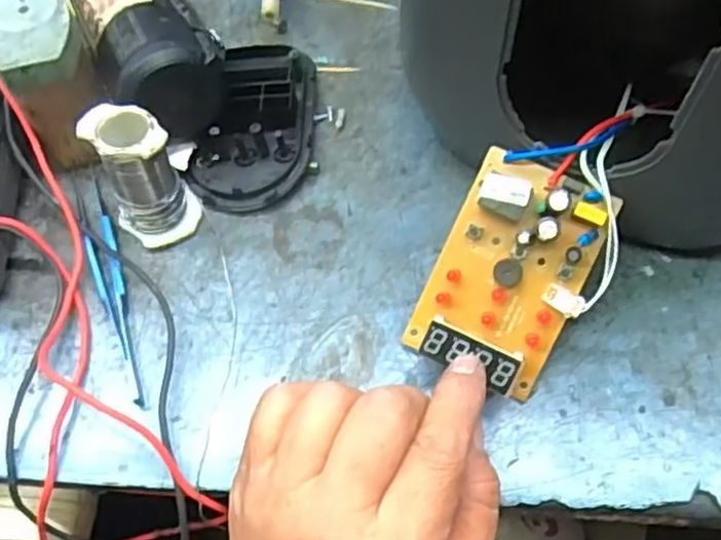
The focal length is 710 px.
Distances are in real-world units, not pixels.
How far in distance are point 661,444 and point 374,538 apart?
13.9cm

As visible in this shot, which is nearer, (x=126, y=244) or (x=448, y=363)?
(x=448, y=363)

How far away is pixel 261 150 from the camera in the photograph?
1.202 feet

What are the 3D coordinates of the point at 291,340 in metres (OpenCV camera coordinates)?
(-0.032, 0.032, 0.326)

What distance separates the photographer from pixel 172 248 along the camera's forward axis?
35.2 centimetres

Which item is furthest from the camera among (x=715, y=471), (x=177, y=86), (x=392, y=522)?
(x=177, y=86)

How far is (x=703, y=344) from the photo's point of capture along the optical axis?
32.0 cm

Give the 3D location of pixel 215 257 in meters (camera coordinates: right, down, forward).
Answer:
(-0.071, -0.006, 0.348)

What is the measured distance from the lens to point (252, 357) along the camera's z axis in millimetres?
322

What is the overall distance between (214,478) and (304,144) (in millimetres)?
171

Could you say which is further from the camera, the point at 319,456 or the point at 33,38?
the point at 33,38

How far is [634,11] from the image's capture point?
0.28m

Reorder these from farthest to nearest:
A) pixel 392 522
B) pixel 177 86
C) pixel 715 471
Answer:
1. pixel 177 86
2. pixel 715 471
3. pixel 392 522

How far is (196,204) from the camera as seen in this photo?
35.9cm

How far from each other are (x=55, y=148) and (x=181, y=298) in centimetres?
11.2

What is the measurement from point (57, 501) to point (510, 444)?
20.7cm

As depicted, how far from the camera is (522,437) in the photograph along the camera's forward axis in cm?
30.3

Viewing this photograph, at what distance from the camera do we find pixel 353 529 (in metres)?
0.24

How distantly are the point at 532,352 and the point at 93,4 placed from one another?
0.898 ft

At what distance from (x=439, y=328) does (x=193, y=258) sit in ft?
0.42

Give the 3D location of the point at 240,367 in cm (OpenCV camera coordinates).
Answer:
(-5.4, 4.4, 32.0)

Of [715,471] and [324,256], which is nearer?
[715,471]

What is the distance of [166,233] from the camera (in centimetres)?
35.2
